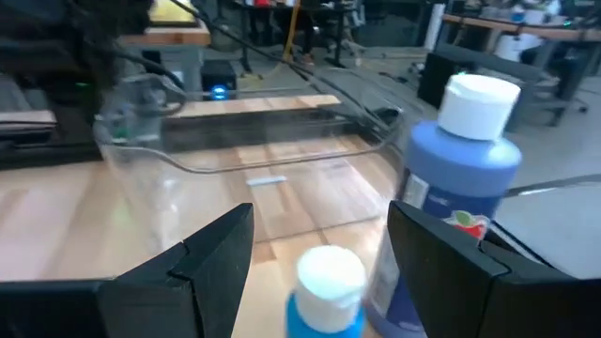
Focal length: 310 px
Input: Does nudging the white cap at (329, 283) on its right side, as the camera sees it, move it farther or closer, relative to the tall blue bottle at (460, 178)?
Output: Farther
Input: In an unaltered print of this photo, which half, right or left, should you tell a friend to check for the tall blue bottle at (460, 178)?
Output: Right
